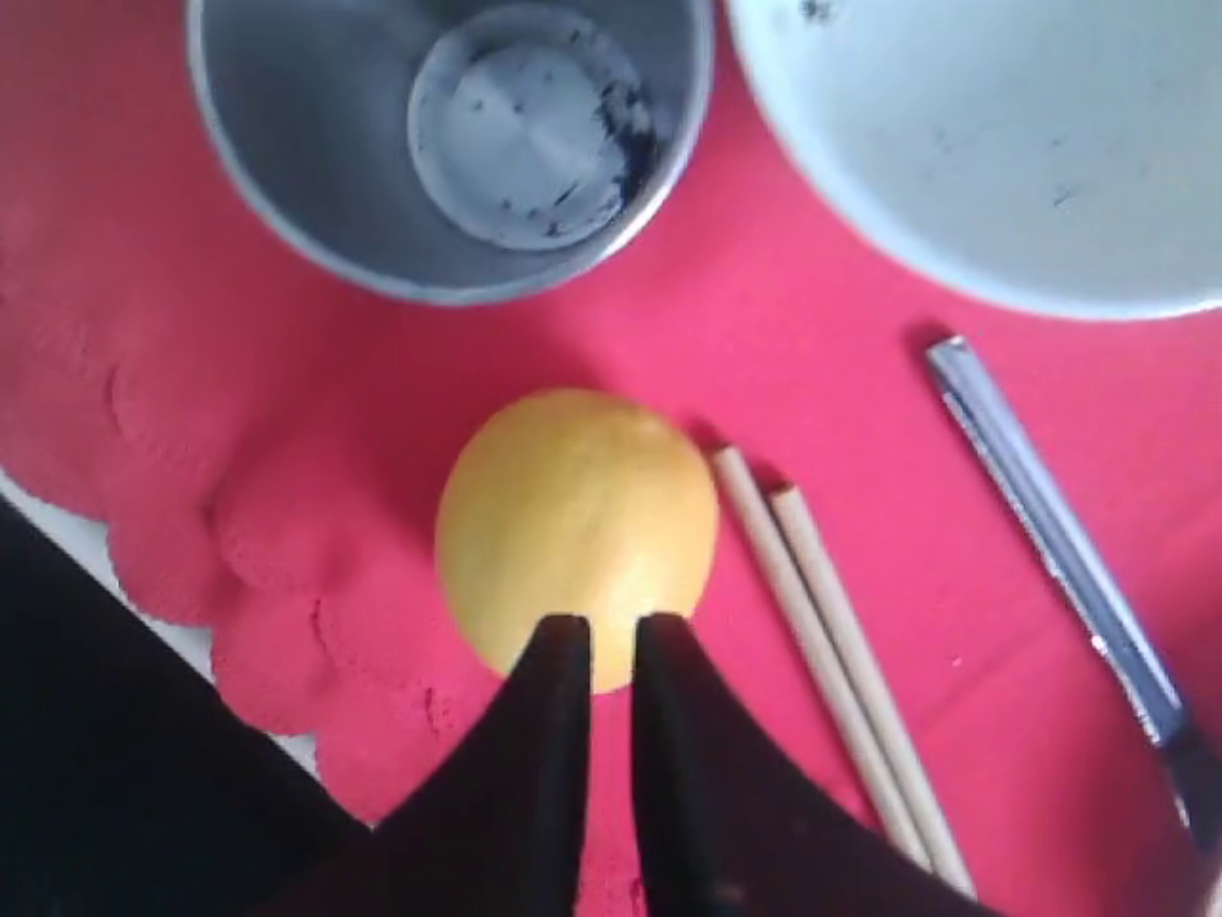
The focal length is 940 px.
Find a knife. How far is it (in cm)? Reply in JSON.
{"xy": [974, 400], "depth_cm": 21.6}
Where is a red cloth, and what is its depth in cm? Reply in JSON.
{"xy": [260, 421], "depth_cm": 22.5}
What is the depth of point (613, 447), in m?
0.179
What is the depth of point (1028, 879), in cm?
23.3
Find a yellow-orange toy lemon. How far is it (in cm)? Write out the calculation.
Pixel: (579, 505)
Edges: (439, 510), (711, 564)
Apparent span = sqrt((711 - 439)^2 + (564 - 510)^2) = 277 px
True span: about 5.6 cm
Distance = focal length * true span / apparent span = 940 * 5.6 / 277 = 19.0 cm
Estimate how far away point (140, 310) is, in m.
0.223
